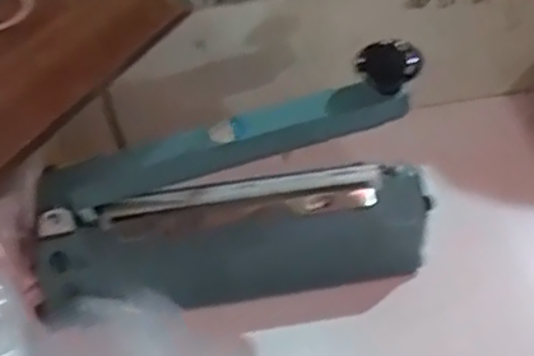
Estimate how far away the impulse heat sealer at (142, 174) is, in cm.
54.8
